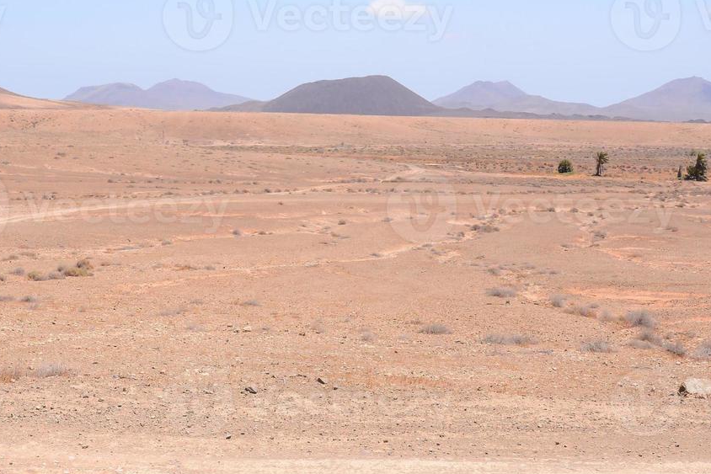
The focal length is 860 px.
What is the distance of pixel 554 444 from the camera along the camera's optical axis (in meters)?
9.57

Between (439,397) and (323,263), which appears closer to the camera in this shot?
(439,397)

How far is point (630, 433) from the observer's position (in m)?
10.1

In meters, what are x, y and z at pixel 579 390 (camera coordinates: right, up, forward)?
(2.96, -2.05, 11.96)

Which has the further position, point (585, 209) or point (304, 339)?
point (585, 209)

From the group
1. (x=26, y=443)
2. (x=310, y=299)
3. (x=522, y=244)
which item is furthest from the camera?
(x=522, y=244)

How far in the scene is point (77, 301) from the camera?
1824 centimetres

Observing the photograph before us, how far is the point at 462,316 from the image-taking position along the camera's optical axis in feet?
60.2

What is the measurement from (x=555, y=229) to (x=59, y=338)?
27.5m

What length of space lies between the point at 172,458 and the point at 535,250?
2426 centimetres

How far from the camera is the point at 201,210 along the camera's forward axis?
41.7 m

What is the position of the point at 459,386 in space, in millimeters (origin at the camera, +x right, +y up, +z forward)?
(1391, -2027, 11972)

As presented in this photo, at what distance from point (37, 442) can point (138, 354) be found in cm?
404

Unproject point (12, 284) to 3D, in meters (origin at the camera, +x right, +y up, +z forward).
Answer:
(-8.56, -1.20, 20.75)

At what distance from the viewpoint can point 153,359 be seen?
12471mm

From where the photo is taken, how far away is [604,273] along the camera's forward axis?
26.1m

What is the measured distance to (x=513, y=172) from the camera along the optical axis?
73.9 meters

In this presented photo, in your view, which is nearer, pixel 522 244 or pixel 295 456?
pixel 295 456

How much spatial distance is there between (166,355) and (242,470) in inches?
189

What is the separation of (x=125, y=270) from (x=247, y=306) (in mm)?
7355

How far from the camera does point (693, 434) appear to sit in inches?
398

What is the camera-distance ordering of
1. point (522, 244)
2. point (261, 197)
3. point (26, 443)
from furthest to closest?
point (261, 197)
point (522, 244)
point (26, 443)

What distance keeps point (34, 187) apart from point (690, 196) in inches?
1541
